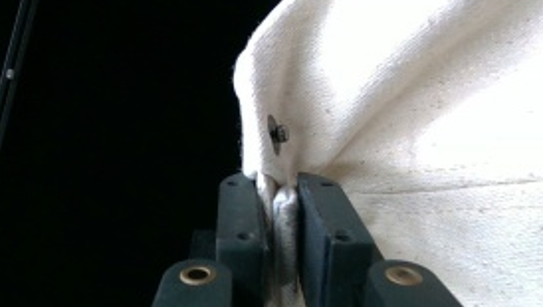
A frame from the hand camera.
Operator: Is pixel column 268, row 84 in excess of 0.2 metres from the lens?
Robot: no
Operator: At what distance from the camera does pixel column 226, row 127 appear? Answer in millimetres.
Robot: approximately 1254 millimetres
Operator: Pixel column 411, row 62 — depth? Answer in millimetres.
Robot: approximately 128 millimetres
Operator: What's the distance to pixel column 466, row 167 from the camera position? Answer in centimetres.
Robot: approximately 14.8 centimetres
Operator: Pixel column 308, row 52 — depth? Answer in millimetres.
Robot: approximately 121 millimetres
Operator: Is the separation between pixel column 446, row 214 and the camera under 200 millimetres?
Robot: yes
